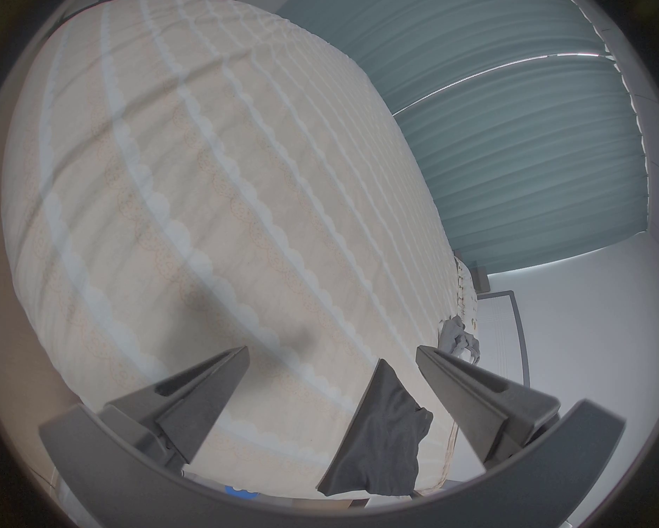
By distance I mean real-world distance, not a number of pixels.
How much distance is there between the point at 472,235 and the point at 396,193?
4.768 feet

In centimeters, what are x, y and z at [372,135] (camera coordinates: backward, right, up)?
(-46.4, 12.7, 38.2)

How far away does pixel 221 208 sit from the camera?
0.14 metres

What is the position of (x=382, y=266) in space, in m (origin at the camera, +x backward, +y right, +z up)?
(-0.323, 0.096, -0.004)

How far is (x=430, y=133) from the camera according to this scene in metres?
1.09

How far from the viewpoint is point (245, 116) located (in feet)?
0.54

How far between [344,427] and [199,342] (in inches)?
8.10

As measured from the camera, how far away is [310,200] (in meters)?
0.22

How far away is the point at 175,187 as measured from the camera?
112mm

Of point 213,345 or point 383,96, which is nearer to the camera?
point 213,345

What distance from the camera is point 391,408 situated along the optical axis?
0.25m

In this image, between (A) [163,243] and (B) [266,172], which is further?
(B) [266,172]

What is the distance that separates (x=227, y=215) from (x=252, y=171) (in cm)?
5.9

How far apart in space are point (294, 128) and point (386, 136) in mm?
547

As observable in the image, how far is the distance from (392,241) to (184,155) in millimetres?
371

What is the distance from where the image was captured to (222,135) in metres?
0.14

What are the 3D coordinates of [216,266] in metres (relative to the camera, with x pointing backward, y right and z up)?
(-0.130, -0.089, -0.002)

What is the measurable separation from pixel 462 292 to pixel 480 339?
1.374 feet

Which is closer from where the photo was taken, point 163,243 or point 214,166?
point 163,243

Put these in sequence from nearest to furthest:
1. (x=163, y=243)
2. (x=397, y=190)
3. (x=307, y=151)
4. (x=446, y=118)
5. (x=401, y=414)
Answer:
(x=163, y=243), (x=307, y=151), (x=401, y=414), (x=397, y=190), (x=446, y=118)

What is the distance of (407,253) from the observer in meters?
0.44

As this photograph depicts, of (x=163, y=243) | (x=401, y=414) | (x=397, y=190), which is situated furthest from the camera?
(x=397, y=190)

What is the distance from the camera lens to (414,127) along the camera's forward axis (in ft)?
3.67
